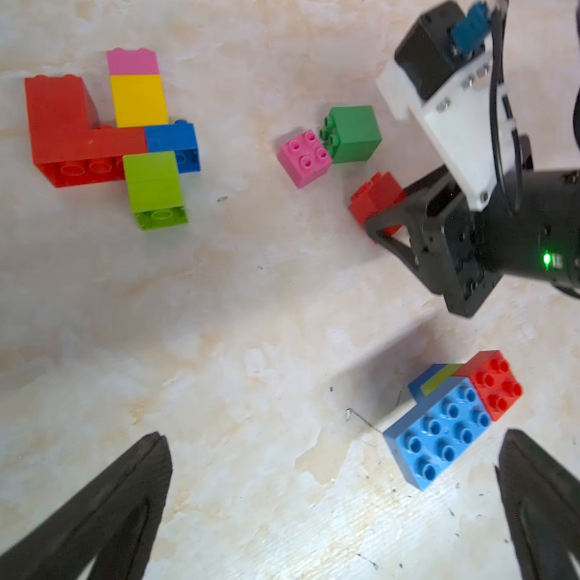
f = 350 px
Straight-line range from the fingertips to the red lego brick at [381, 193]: 205 mm.
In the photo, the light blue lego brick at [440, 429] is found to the right of the gripper.
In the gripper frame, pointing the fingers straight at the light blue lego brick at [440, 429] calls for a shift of 67 mm to the right and 92 mm down.
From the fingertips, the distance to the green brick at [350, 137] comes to 235 mm.
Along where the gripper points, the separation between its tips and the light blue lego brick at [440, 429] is 80 mm.
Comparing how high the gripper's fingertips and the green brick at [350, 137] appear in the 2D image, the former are lower.
